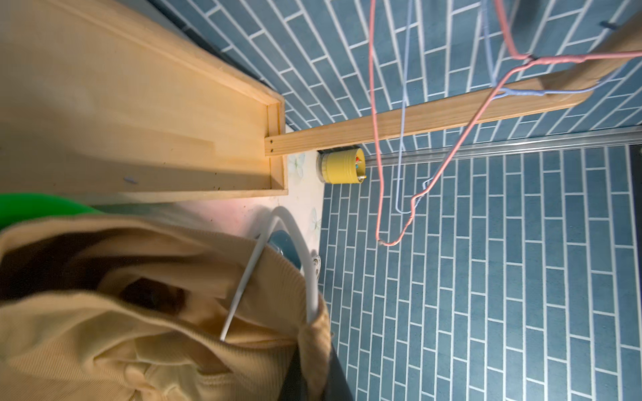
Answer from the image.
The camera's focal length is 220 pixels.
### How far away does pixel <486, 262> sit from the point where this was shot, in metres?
0.684

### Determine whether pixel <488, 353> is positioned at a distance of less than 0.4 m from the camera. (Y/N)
N

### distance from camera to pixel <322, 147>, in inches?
20.4

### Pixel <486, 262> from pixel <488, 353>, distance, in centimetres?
24.3

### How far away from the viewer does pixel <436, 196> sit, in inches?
30.4

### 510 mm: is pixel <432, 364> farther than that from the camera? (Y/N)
Y

